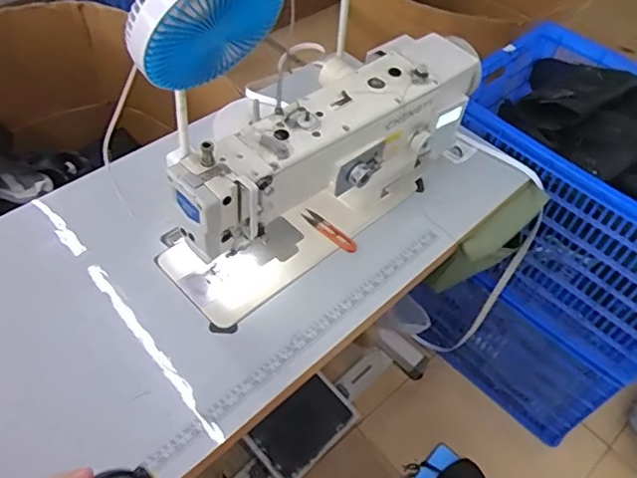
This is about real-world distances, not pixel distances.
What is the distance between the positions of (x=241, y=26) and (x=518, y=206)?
679mm

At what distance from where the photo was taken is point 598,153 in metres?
1.13

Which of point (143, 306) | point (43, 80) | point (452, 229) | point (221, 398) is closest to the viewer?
point (221, 398)

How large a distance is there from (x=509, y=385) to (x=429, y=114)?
91.1 centimetres

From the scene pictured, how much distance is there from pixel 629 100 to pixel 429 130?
0.59 m

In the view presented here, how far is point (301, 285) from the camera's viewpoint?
0.88 meters

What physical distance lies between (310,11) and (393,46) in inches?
69.68

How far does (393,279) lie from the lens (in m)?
0.90

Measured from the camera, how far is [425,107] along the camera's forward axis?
88.8 centimetres

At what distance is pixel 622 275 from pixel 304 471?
0.86 meters

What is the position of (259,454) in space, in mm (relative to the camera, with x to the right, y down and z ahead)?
(-147, 534, 1374)

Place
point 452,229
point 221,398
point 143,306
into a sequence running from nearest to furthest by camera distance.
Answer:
point 221,398 < point 143,306 < point 452,229

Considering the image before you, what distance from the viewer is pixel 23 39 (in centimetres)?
130.8

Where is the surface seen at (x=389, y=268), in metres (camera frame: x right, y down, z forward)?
(0.117, 0.048, 0.910)

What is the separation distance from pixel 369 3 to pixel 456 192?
92.8 centimetres

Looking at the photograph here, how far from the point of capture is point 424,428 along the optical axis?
152.7 centimetres

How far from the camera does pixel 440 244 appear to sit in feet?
3.15

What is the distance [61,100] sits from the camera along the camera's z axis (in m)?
1.46

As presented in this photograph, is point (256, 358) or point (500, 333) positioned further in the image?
point (500, 333)

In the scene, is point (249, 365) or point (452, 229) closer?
point (249, 365)

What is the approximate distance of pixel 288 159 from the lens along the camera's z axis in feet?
2.40

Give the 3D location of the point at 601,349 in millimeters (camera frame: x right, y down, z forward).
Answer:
(628, 244, 1229)

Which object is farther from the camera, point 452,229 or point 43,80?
point 43,80
